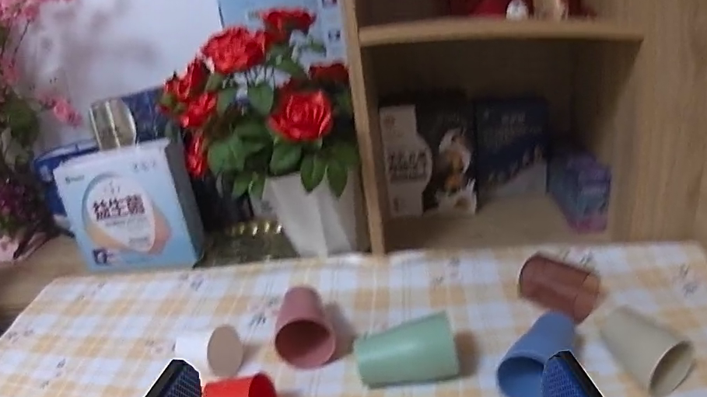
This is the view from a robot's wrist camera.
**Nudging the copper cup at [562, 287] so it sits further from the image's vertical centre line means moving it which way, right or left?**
Right.

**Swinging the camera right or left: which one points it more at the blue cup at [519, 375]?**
Right.

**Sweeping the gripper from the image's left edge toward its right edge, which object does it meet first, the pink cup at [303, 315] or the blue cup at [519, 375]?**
The pink cup.

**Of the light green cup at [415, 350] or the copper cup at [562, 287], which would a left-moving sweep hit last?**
The light green cup.

